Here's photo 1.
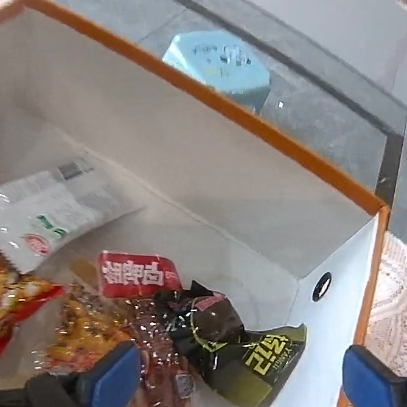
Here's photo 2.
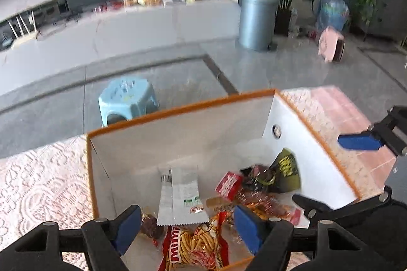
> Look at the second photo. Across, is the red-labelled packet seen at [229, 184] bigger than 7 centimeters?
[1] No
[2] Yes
[1] No
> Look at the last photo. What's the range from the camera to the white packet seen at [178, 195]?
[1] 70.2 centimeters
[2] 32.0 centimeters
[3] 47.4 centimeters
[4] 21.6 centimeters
[2] 32.0 centimeters
